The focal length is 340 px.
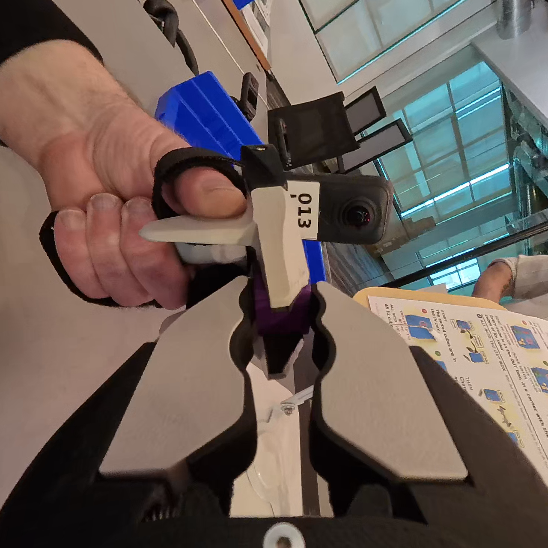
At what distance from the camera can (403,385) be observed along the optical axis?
7.9 cm

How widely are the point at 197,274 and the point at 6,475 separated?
6.57 inches

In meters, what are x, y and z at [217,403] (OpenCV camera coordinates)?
(-0.012, 0.030, 0.075)

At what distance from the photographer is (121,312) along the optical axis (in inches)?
12.38

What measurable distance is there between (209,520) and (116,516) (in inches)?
0.66

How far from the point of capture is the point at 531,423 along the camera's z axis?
328 mm

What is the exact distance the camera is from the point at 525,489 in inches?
2.23

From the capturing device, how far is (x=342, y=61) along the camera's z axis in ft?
16.531

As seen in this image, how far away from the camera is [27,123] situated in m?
0.203

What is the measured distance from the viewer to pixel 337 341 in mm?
94

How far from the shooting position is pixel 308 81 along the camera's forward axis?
5057 millimetres

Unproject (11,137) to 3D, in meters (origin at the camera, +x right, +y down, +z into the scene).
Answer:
(-0.148, -0.075, 0.208)

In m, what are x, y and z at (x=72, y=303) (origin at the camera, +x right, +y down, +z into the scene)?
(-0.161, 0.027, 0.280)

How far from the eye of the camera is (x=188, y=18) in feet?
3.862
